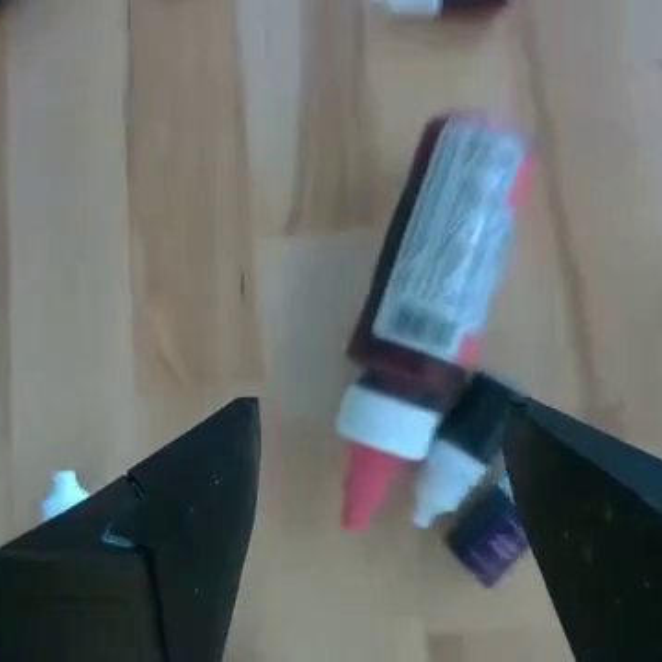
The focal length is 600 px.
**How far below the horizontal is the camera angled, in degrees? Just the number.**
81

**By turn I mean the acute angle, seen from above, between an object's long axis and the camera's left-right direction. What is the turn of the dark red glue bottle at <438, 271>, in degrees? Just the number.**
72

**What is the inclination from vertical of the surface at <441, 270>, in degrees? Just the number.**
87

